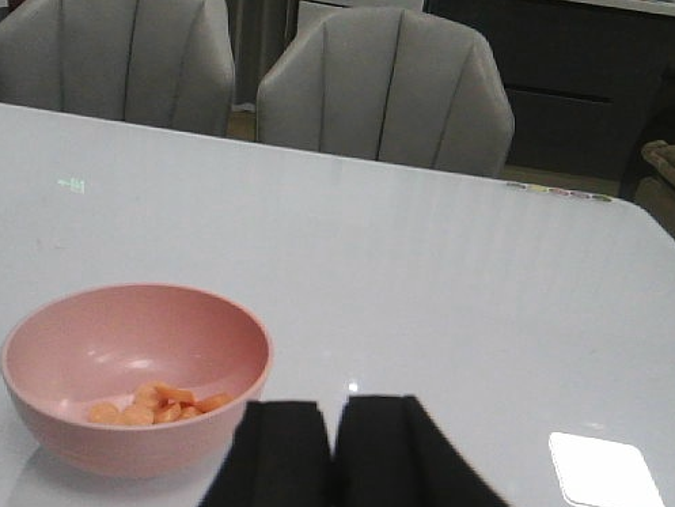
real distance point (545, 203) to the orange-pink ham chunks at (155, 405)	59.3 cm
real distance the bowl at (137, 370) to point (289, 204)	35.0 cm
real distance point (246, 397) to point (298, 113)	96.3 cm
real distance point (224, 117) to point (423, 224)	64.3 cm
estimated depth of point (545, 203)	82.5 cm
